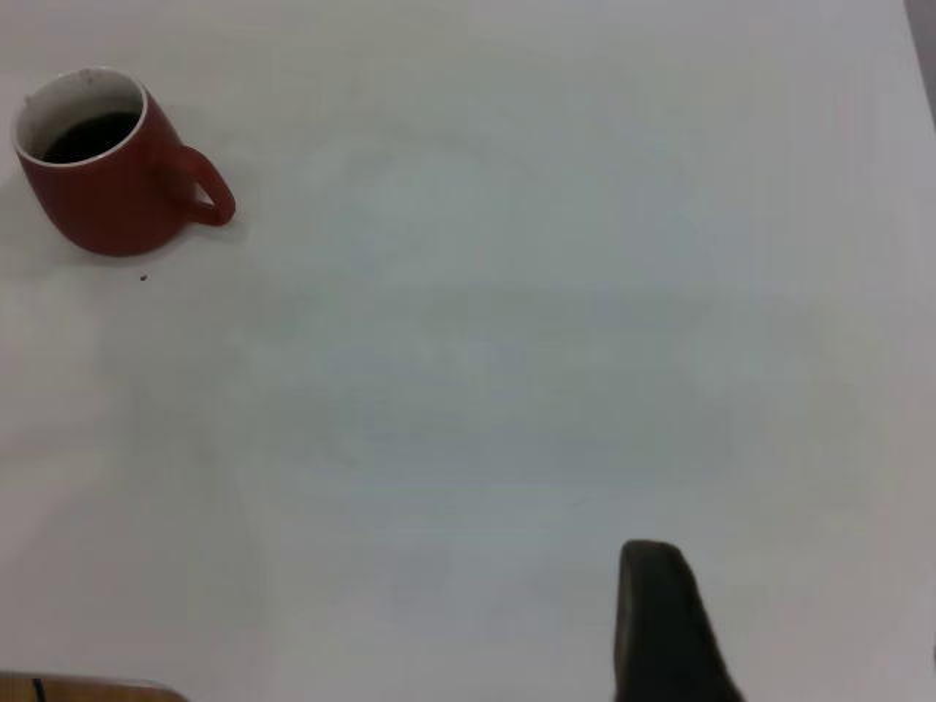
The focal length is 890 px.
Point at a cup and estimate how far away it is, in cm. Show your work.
Pixel: (110, 170)
Endpoints: (44, 209), (175, 130)
Span in pixels = √((175 - 44)² + (209 - 130)²) = 153 px
Actual span ≈ 9.3 cm
Depth = focal length · actual span / span in pixels = 890 · 9.3 / 153 = 54.1 cm
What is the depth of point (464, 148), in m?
0.623
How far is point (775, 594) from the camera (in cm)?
46.8
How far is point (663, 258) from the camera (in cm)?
57.5
